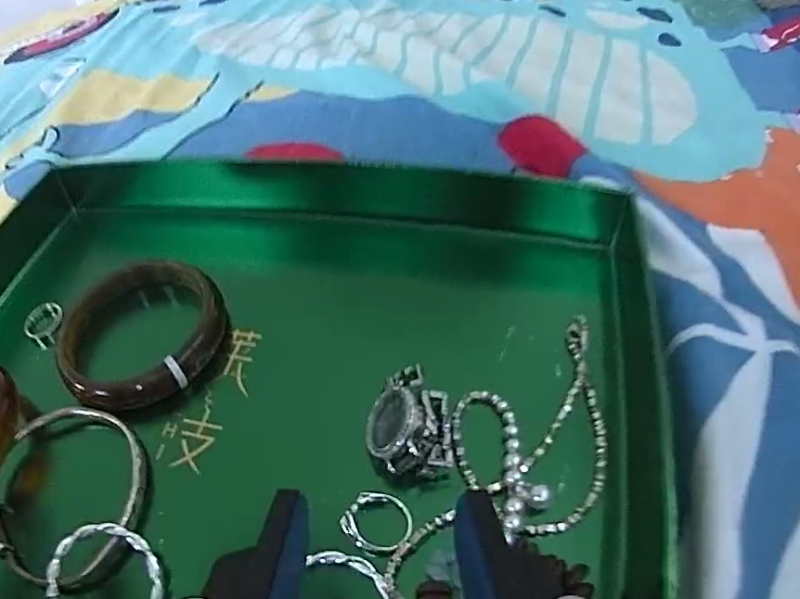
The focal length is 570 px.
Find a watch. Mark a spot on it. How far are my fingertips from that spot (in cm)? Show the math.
Where the fingertips would meet: at (386, 510), depth ~ 12.9 cm
Watch: at (407, 434), depth ~ 16.7 cm
Forward = object depth - fingertip depth = 16.7 - 12.9 = 3.8 cm
Right of the fingertips ~ 0.7 cm
Down from the fingertips ~ -1.3 cm
Straight-line distance = sqrt(forward**2 + right**2 + down**2) = sqrt(3.8**2 + 0.7**2 + (-1.3)**2) = 4.1 cm
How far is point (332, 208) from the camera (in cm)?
25.6
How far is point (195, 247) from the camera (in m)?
0.258
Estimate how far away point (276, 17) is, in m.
0.490
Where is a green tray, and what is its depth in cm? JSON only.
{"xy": [355, 271], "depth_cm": 23.9}
